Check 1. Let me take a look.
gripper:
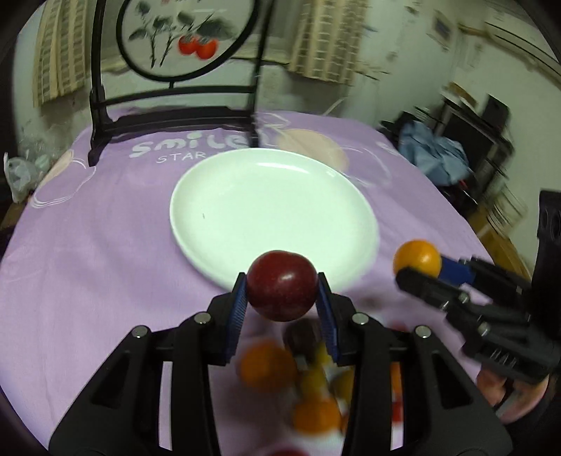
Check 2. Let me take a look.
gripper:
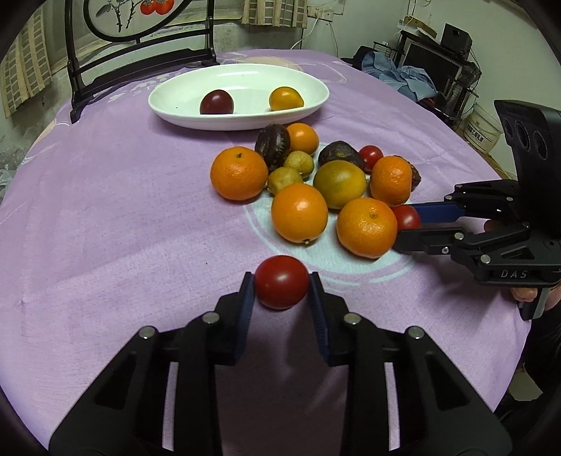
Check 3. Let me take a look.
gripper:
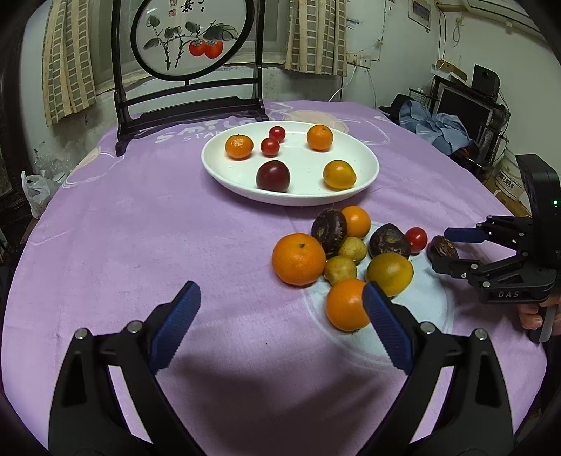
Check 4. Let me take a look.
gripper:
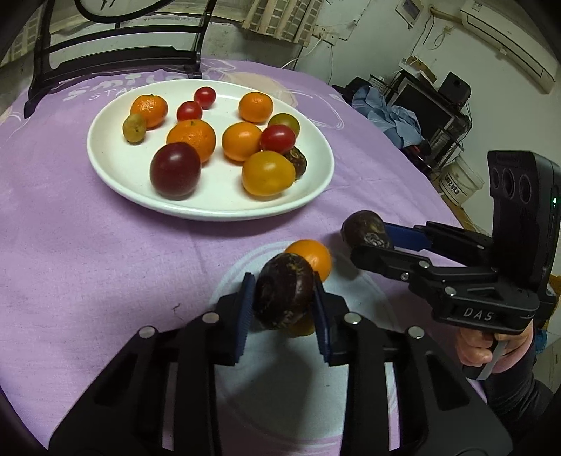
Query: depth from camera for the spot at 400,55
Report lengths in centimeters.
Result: Its depth is about 102 cm.
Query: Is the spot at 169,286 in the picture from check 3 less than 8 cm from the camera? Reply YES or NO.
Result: NO
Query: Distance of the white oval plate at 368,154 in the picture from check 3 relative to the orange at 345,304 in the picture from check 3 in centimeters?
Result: It's about 25 cm.
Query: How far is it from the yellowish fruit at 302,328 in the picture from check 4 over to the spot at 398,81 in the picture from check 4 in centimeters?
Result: It's about 172 cm.
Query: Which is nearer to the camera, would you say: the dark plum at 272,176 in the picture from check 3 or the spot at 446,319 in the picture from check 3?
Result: The spot at 446,319 in the picture from check 3, by the look of it.
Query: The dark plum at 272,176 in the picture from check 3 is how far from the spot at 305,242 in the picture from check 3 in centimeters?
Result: Looks like 9 cm.
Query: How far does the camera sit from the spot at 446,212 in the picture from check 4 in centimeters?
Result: About 36 cm.
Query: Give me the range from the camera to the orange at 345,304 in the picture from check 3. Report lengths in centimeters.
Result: About 13 cm.
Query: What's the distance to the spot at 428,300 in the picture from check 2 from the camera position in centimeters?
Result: Around 12 cm.
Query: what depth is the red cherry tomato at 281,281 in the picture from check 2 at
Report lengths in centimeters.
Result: About 10 cm from the camera.
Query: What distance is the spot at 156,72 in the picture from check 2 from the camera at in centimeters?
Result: It's about 35 cm away.
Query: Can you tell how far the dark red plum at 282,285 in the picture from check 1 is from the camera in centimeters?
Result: That's 9 cm.
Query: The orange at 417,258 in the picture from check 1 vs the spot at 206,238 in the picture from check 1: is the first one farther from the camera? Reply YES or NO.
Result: NO
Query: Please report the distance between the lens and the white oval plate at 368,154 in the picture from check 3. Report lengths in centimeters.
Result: It's roughly 30 cm from the lens.
